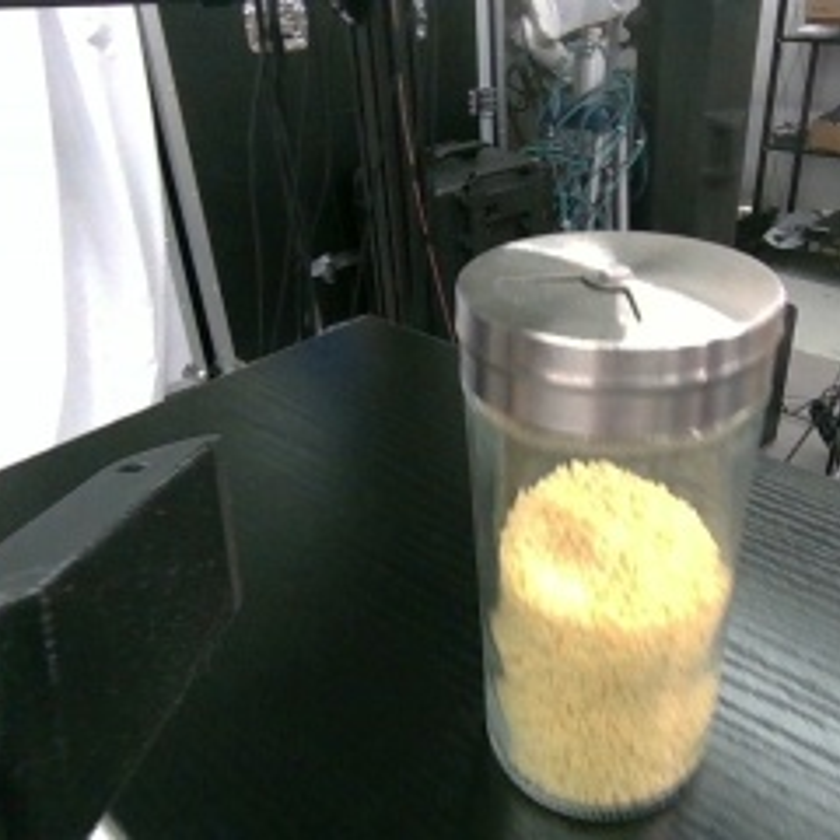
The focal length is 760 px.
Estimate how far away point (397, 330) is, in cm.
34.5
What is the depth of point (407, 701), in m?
0.170
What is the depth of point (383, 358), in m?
0.321
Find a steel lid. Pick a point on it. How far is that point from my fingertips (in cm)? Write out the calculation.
Where the fingertips would meet: at (584, 462), depth ≈ 11.2 cm
Steel lid: at (621, 323), depth ≈ 10.3 cm
Ahead = object depth − fingertip depth = 10.3 − 11.2 = -0.9 cm
Right of the fingertips ≈ 0.4 cm
Down from the fingertips ≈ -1.9 cm
Total distance = √(ahead² + right² + down²) = √((-0.9)² + 0.4² + (-1.9)²) = 2.1 cm
